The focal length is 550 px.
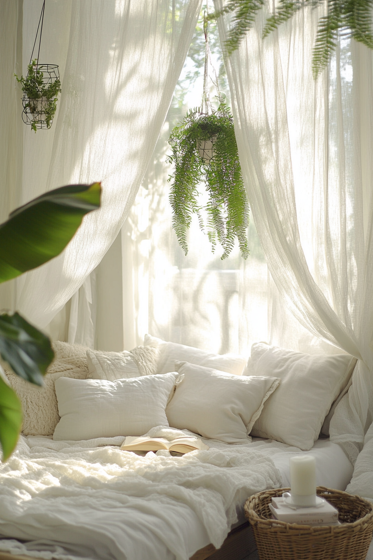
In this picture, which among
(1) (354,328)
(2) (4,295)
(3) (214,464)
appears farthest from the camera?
(2) (4,295)

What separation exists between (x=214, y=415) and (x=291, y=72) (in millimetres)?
1631

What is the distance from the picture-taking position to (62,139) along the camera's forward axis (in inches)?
105

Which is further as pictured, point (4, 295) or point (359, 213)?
point (4, 295)

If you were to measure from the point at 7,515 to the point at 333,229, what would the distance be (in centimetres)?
173

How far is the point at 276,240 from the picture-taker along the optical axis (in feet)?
8.27

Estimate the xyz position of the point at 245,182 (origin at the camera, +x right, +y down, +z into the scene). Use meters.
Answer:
(0.27, -0.45, 2.55)

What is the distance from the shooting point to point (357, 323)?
245 centimetres

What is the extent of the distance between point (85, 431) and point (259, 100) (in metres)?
1.72

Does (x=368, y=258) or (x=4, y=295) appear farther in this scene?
(x=4, y=295)

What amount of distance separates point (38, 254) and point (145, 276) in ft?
7.72

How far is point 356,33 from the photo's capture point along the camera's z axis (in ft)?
3.31

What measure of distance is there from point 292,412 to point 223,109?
1.52 m

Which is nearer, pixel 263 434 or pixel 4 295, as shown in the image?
pixel 263 434

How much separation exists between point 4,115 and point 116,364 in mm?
1609

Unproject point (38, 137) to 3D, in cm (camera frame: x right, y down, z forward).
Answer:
(-79, -76, 295)

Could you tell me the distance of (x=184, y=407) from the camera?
2.72 m

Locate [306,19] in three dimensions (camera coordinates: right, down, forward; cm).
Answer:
(54, -117, 248)

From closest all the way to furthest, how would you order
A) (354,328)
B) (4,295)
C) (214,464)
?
(214,464), (354,328), (4,295)

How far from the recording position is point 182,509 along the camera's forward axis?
5.62 feet

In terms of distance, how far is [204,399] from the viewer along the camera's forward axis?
8.78 ft

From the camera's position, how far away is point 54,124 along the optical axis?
307cm

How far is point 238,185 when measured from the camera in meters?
2.72
